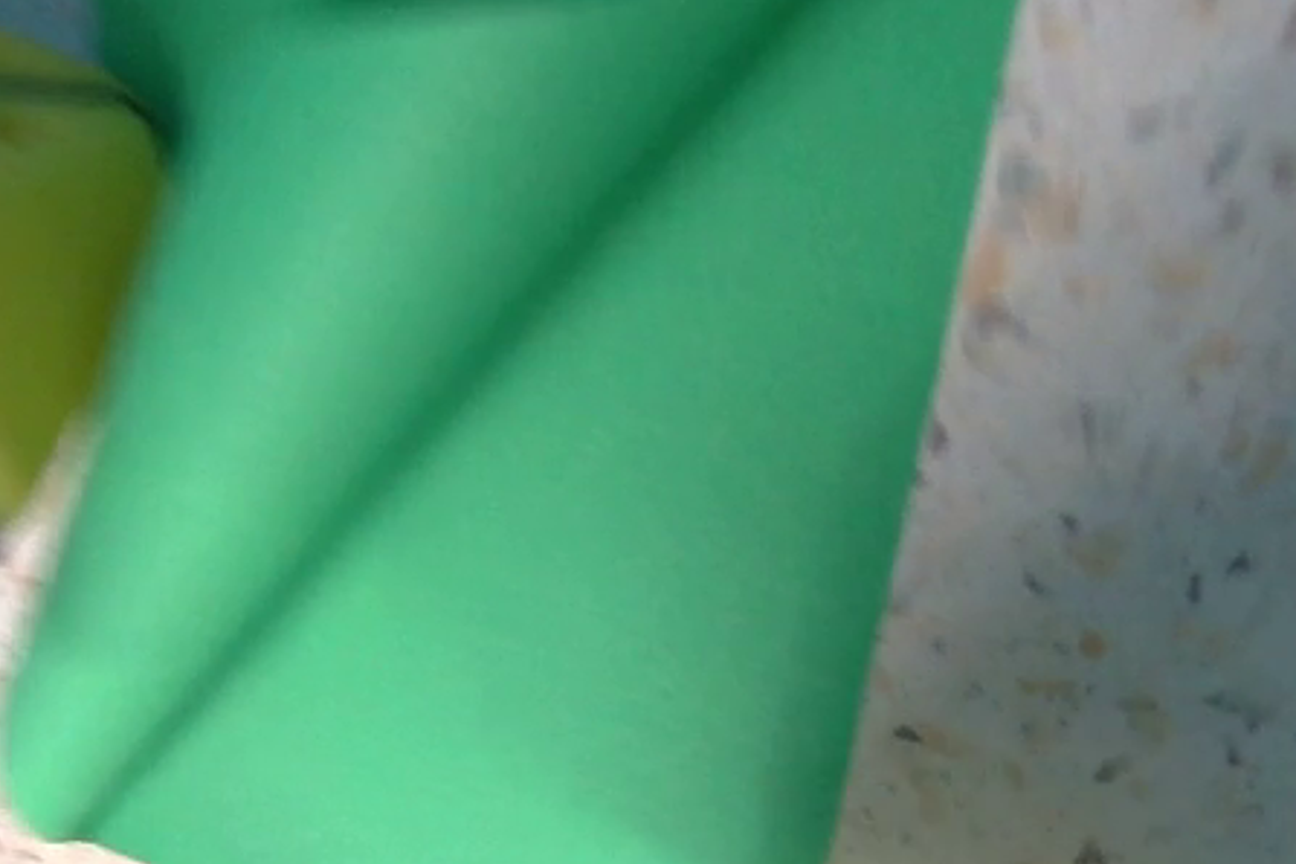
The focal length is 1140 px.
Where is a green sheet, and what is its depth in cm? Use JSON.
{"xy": [450, 642], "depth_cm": 11.5}
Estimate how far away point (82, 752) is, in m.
0.126
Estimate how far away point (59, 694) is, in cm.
12.0
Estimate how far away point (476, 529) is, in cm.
10.9
